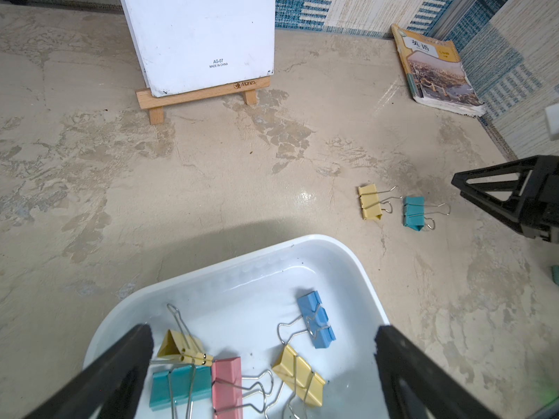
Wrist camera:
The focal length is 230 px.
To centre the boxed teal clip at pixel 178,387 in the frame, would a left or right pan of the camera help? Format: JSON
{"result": "left"}
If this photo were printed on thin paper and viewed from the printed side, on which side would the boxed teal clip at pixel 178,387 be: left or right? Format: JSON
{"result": "left"}
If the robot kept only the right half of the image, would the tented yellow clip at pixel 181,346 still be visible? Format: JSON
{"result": "no"}
